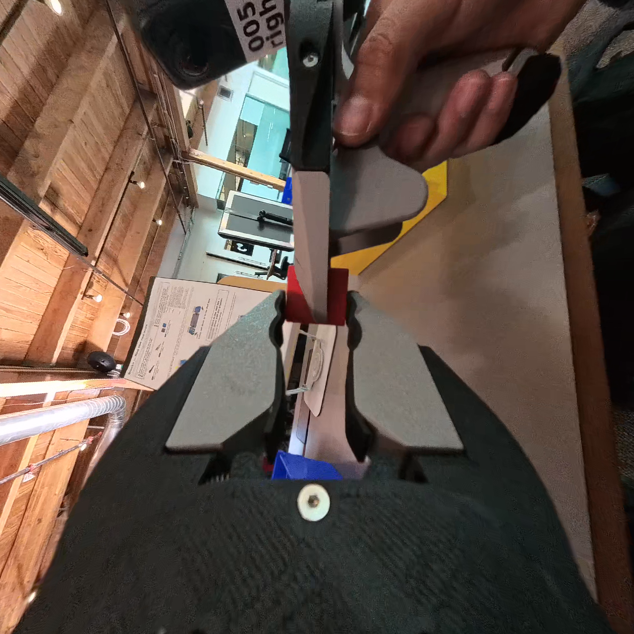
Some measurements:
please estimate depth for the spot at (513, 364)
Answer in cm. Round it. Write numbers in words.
Twenty-one centimetres
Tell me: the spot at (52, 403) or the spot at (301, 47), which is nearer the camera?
The spot at (301, 47)
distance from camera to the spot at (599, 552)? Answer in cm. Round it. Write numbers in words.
Fifteen centimetres
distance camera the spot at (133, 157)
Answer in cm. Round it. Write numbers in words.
Four hundred twenty-five centimetres
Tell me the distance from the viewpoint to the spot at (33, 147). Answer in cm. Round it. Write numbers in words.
Two hundred seventy-two centimetres
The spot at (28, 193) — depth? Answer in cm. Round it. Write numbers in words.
Two hundred sixty-two centimetres
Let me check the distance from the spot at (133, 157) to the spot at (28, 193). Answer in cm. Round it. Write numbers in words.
Two hundred ten centimetres
